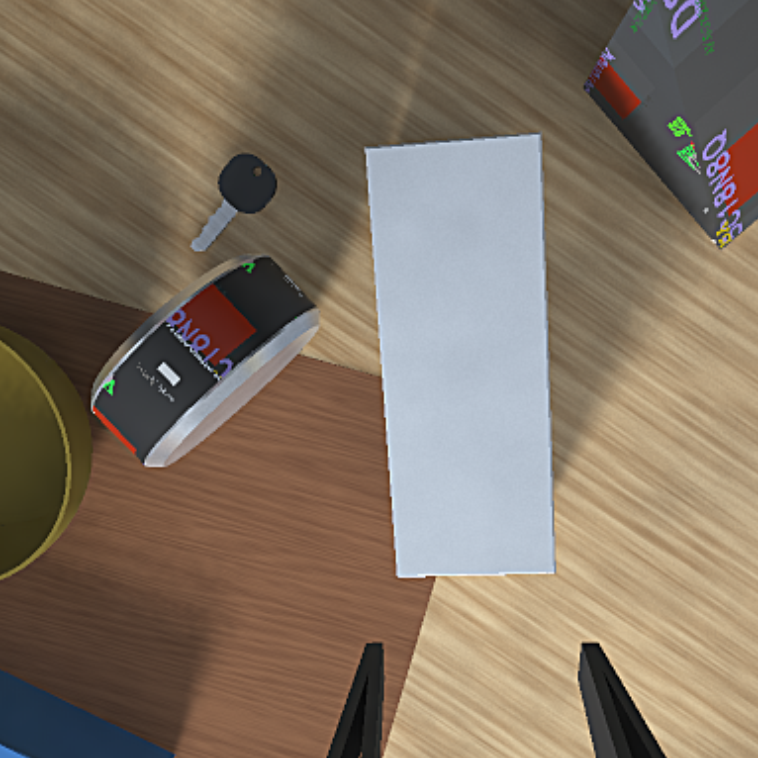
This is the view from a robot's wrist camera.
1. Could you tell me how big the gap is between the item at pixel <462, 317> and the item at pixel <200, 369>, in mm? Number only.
25
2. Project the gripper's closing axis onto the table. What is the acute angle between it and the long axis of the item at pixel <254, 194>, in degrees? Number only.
46
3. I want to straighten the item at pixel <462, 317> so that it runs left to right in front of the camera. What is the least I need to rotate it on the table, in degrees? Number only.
86
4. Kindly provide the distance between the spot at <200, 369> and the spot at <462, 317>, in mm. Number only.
86
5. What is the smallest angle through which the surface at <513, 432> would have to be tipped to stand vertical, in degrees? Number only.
90
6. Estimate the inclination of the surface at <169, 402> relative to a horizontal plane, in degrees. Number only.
6
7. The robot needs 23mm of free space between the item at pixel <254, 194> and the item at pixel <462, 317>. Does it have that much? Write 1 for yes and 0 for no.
1
